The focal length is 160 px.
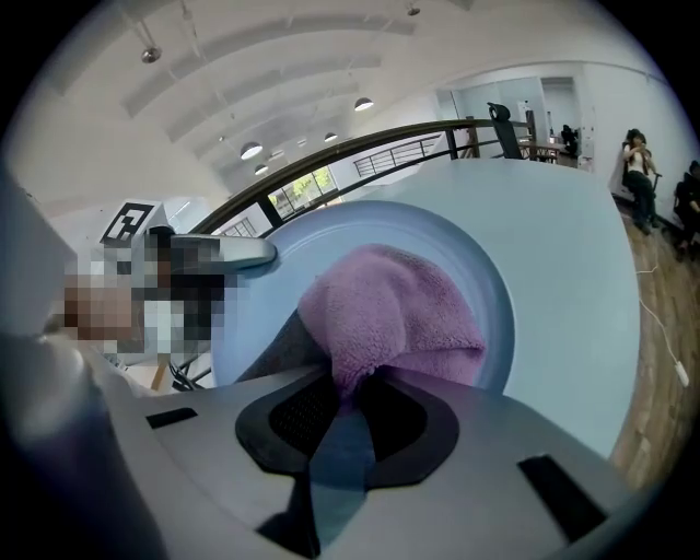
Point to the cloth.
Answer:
(394, 318)

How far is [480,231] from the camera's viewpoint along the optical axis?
159mm

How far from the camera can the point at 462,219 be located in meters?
0.185

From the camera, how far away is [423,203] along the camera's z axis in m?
0.238
